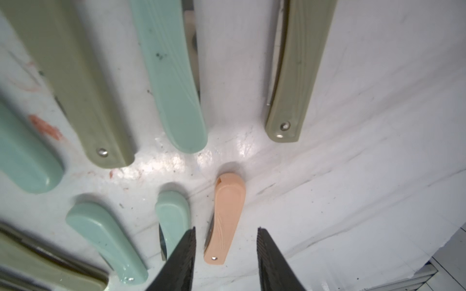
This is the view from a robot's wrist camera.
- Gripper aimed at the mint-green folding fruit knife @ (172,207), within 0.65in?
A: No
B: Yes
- A
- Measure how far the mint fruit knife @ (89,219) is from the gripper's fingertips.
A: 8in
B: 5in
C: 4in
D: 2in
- C
